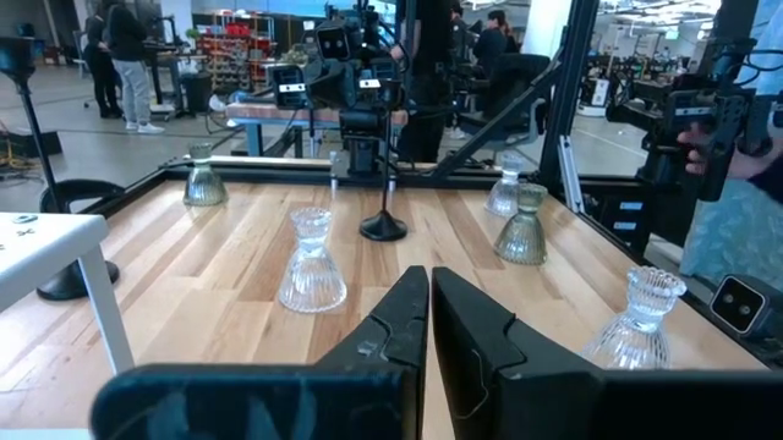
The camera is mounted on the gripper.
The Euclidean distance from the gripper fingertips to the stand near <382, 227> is 45 cm.
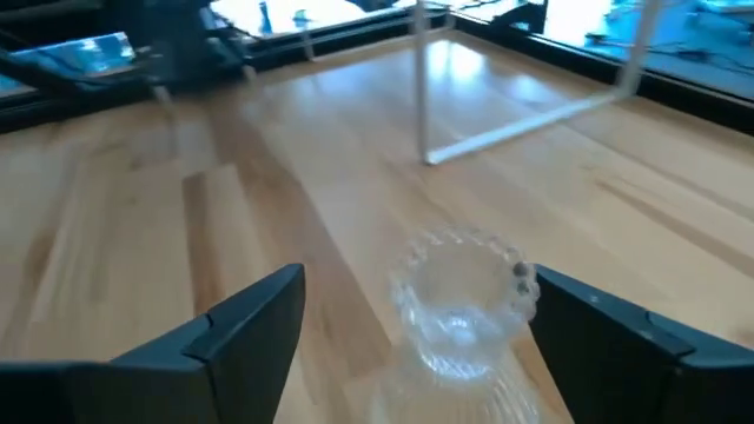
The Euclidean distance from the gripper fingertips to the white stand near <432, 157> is 20 cm.
